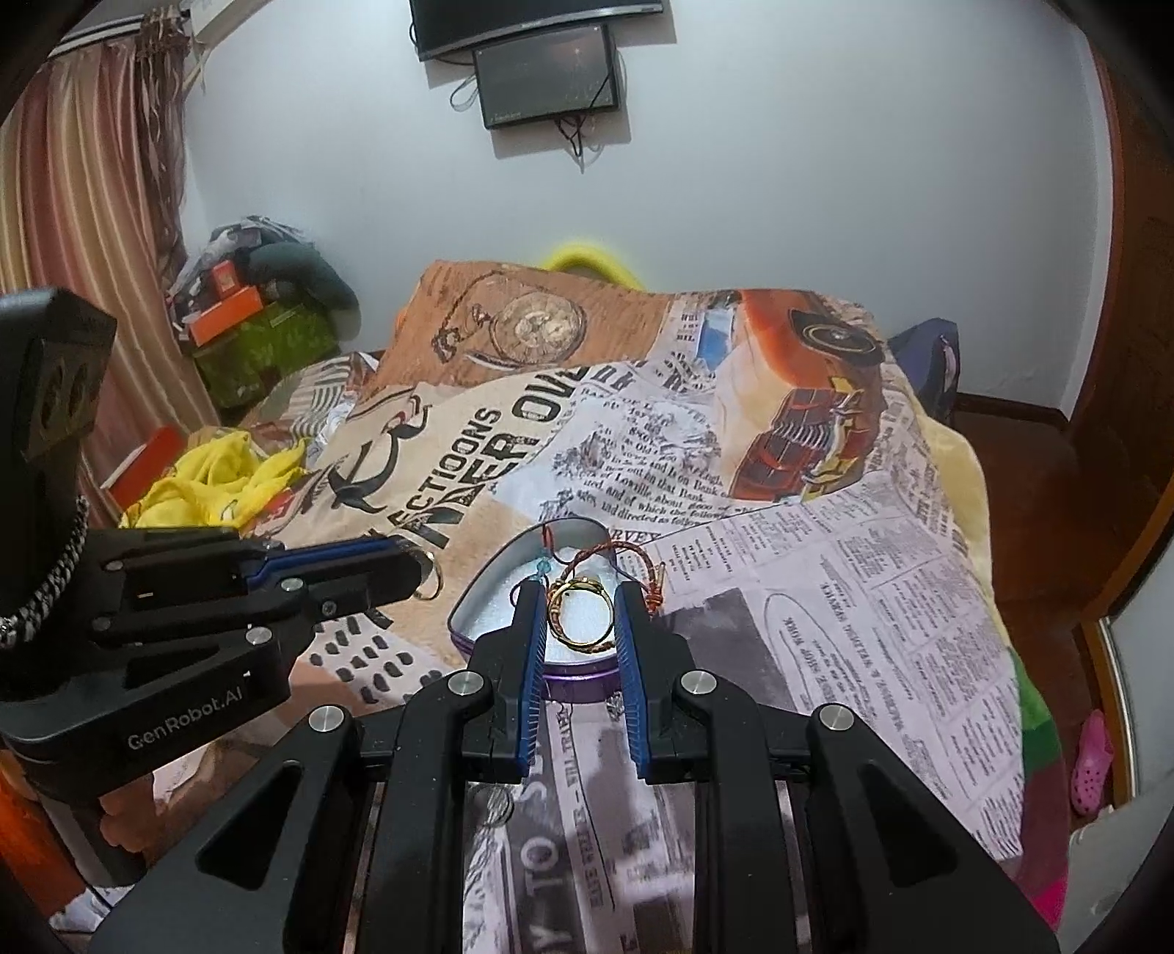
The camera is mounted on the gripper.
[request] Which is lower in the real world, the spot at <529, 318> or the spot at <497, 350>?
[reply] spot at <497, 350>
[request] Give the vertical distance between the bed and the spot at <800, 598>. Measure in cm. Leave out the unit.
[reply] 0.0
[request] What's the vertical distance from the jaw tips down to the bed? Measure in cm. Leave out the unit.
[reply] 9.0
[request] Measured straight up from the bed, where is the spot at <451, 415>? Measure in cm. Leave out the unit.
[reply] 3.7
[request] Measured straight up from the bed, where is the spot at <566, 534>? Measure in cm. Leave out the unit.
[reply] 2.6
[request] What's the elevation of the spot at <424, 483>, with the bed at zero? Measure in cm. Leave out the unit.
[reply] 1.6
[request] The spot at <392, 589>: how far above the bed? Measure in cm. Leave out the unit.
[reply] 9.4
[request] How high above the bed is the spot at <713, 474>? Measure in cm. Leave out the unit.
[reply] 0.0
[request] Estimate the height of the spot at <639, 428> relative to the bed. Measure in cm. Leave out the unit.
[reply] 2.3
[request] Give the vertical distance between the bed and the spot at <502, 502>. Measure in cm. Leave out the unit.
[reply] 2.3
